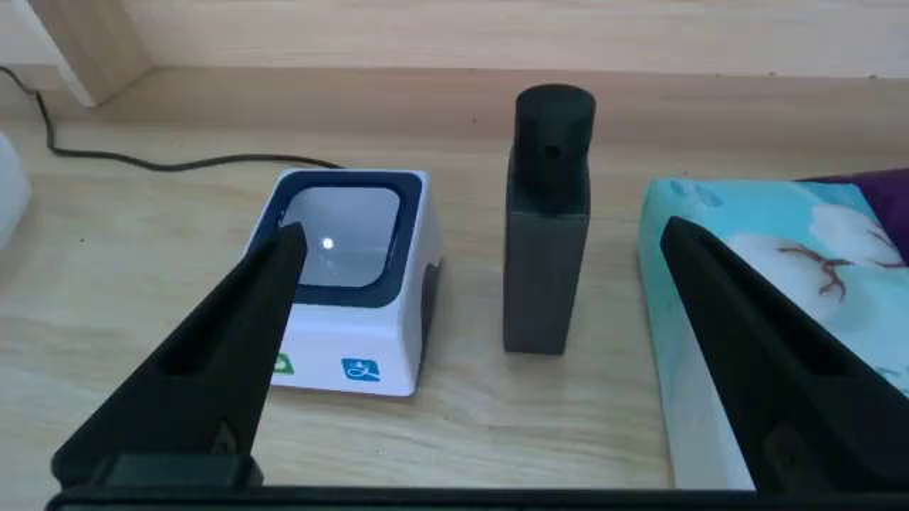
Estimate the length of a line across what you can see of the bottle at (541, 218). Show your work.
Actual size ≈ 3.4 cm
Edge pixels: (508, 216), (588, 221)
Size in pixels = sqrt((588 - 508)^2 + (221 - 216)^2) = 80 px
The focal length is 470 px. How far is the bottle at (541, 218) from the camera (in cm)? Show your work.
Depth = focal length * actual size / size in pixels = 470 * 3.4 / 80 = 20.0 cm
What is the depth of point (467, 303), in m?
0.313
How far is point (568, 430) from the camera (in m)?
0.252
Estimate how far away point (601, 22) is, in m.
0.475
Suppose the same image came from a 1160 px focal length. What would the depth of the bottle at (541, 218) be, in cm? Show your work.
Depth = focal length * actual size / size in pixels = 1160 * 3.4 / 80 = 49.3 cm
